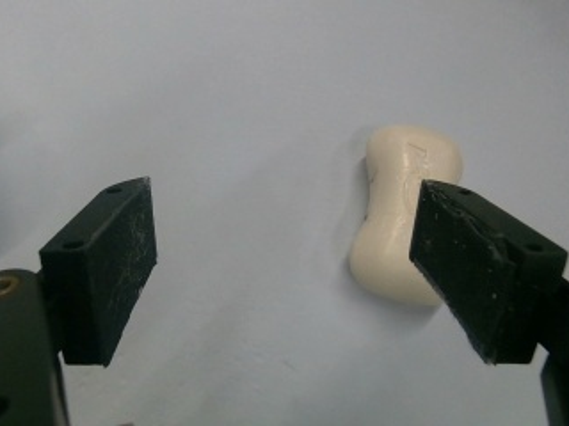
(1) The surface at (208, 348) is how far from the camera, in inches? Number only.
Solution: 6.9
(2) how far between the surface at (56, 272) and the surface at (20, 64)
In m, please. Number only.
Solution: 0.214
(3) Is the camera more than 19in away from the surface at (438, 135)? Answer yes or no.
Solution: no
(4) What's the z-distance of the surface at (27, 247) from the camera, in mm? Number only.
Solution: 181
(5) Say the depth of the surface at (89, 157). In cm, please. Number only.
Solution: 20.3
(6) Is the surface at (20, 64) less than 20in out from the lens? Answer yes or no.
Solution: yes
